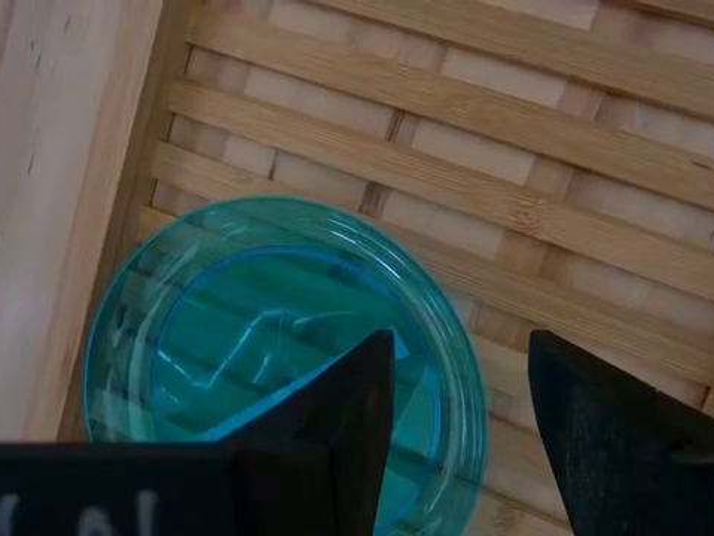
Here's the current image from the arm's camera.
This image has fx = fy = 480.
Query: What is the lateral distance, with direction, from the gripper tips to the teal plate at <268, 280>? Use a full sentence.
Result: Compared with the fingertips, the teal plate at <268, 280> sits off to the side by 7.1 cm left.
Query: In the approach direction, what's the distance between the fingertips and the teal plate at <268, 280>? Use a full sentence.
Result: Only counting the approach direction, the teal plate at <268, 280> is forward of the fingertip plane by 7.6 cm.
